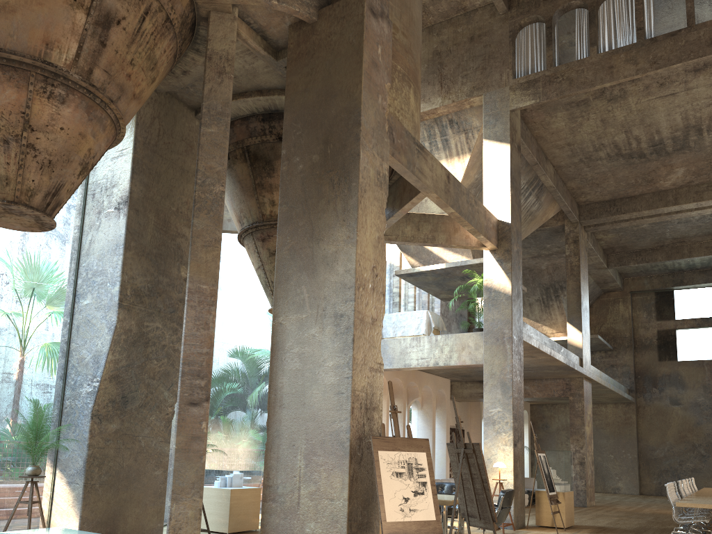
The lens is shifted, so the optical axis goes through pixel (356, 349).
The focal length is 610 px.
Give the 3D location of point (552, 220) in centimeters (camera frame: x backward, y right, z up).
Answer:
(-1987, 639, 421)

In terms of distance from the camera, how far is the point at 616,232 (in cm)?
2166

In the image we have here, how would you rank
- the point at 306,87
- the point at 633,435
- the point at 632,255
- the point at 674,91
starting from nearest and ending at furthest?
the point at 306,87
the point at 674,91
the point at 632,255
the point at 633,435

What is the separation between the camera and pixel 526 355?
590 inches

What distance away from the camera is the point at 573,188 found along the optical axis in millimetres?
18222

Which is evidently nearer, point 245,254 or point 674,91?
point 674,91

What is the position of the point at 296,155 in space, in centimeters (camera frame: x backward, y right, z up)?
(-699, -68, 222)

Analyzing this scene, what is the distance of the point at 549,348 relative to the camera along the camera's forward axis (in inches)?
620

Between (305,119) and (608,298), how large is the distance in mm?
23567

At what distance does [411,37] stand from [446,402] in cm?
1216

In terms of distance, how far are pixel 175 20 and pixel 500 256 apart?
26.4 ft

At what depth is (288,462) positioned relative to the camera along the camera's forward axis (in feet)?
20.9

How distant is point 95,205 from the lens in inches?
338

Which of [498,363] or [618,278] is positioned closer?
[498,363]

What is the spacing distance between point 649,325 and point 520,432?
56.4ft

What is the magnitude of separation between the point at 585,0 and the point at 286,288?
10454mm

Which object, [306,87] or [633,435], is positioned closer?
[306,87]

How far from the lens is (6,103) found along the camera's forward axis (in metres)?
5.78

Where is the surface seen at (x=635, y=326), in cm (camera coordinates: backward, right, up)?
(-2689, 1228, 102)

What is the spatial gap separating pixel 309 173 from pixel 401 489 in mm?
3594

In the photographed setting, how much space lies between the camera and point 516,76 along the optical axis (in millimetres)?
13596

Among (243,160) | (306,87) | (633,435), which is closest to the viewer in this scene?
(306,87)

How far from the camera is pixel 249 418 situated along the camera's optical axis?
5107cm
